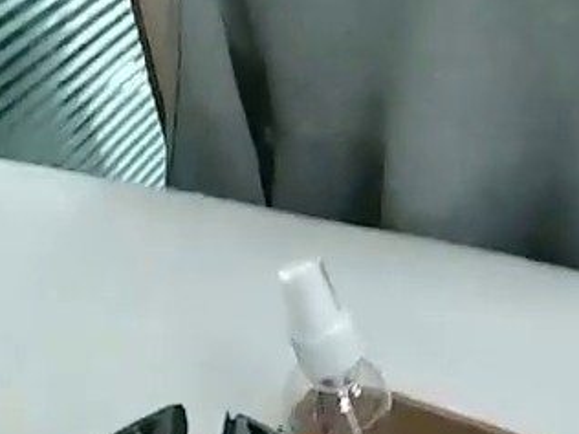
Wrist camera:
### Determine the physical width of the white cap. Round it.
Roughly 0.02 meters.

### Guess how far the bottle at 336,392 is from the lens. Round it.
Roughly 0.30 meters.

